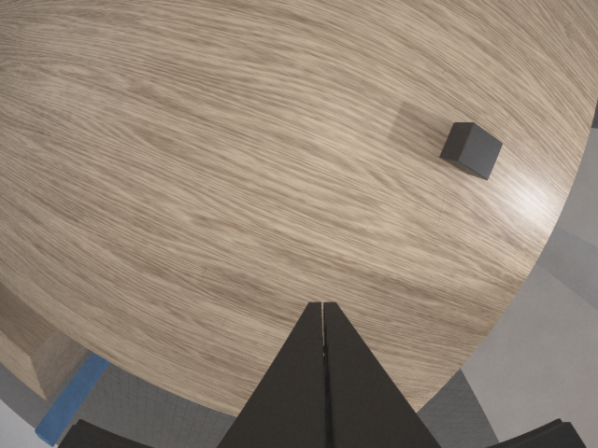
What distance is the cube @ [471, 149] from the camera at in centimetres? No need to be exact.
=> 17 cm.
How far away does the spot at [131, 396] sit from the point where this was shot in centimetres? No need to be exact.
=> 122 cm.
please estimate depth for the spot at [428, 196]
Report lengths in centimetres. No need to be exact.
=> 21 cm.
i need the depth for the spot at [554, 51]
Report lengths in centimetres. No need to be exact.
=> 16 cm.
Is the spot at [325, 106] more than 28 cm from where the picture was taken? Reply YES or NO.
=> NO.
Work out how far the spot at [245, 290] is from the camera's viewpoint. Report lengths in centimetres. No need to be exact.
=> 24 cm.
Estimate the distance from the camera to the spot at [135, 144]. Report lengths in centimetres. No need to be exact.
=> 20 cm.
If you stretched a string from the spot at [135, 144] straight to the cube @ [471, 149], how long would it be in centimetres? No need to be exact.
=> 26 cm.
